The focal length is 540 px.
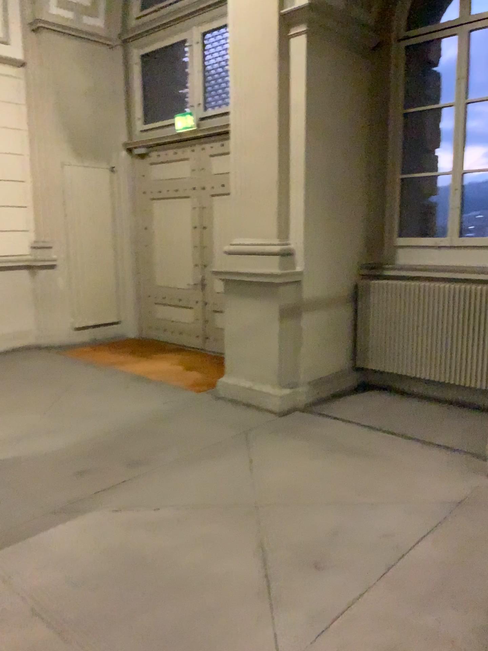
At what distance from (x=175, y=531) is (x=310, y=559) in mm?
767

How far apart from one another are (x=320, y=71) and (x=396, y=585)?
4.15 meters

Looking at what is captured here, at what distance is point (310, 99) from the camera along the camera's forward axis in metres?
4.77

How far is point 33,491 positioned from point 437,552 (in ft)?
8.10

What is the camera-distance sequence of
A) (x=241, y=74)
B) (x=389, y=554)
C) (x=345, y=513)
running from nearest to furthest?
(x=389, y=554) → (x=345, y=513) → (x=241, y=74)

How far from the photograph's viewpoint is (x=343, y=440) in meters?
4.35

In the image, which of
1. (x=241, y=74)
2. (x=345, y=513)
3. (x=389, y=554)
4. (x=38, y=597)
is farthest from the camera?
(x=241, y=74)

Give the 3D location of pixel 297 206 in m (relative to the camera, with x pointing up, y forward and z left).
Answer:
(1.01, 4.85, -0.49)

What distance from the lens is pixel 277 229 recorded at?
4.95 metres

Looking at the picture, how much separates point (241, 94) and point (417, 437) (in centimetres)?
335

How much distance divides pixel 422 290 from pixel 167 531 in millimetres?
3199

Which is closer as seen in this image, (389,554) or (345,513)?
(389,554)

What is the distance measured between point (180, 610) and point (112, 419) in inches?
99.9

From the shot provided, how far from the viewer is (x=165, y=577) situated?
8.63 ft

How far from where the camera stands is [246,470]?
3.81m

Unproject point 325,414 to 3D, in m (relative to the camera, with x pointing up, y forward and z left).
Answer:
(-0.88, 4.95, -0.75)

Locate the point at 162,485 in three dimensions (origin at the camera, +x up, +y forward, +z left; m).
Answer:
(-1.10, 3.57, 0.53)

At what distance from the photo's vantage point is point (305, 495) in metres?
3.44

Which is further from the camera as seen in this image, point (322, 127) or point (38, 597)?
point (322, 127)

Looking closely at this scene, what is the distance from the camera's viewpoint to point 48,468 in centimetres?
383

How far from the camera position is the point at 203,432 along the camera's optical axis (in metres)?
4.52

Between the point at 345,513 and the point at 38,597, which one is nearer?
the point at 38,597

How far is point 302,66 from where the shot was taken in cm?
468
